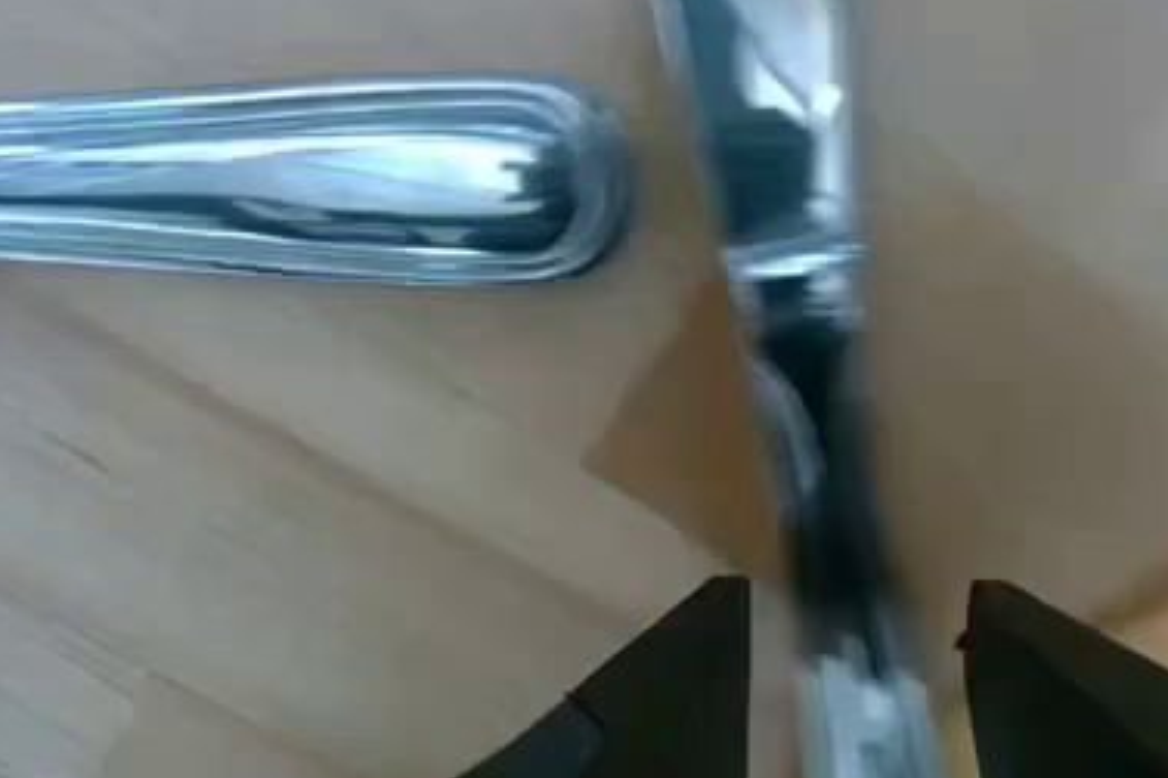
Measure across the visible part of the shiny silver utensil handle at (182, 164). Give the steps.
Real span: about 1.7 cm
Opposite edges: (182, 91), (182, 268)
Apparent span = 268 - 91 = 177 px
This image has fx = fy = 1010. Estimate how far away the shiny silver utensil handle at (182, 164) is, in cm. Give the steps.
Distance from the camera = focal length * real span / apparent span = 1010 * 1.7 / 177 = 9.7 cm
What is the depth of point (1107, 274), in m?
0.109
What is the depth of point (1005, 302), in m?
0.109
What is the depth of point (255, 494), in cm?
10.9
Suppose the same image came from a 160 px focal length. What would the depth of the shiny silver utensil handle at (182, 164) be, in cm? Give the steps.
Distance from the camera = focal length * real span / apparent span = 160 * 1.7 / 177 = 1.5 cm
